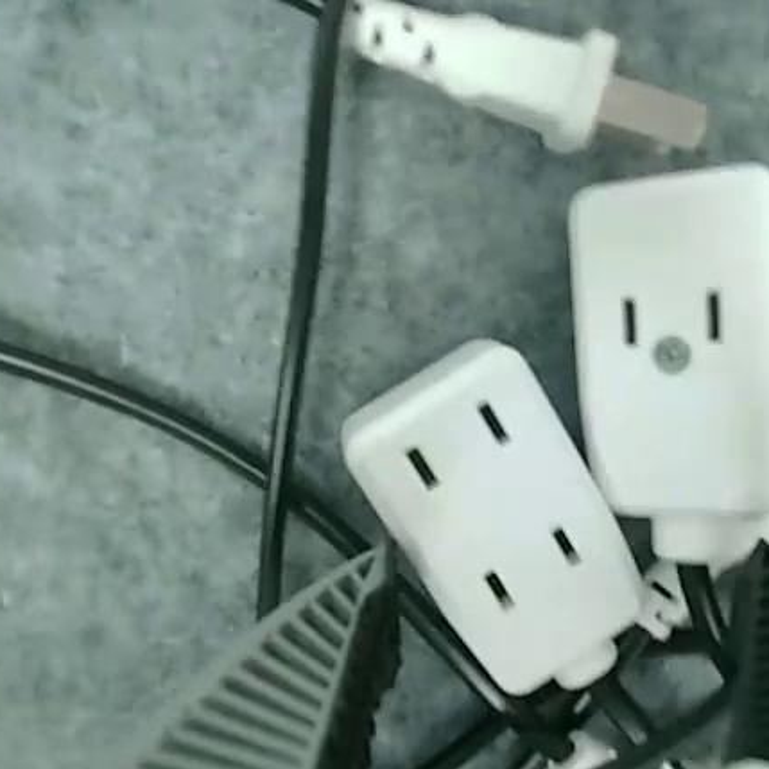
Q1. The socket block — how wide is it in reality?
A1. 3.0 cm.

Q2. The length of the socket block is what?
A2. 5.6 cm.

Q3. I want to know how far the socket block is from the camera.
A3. 11.8 cm.

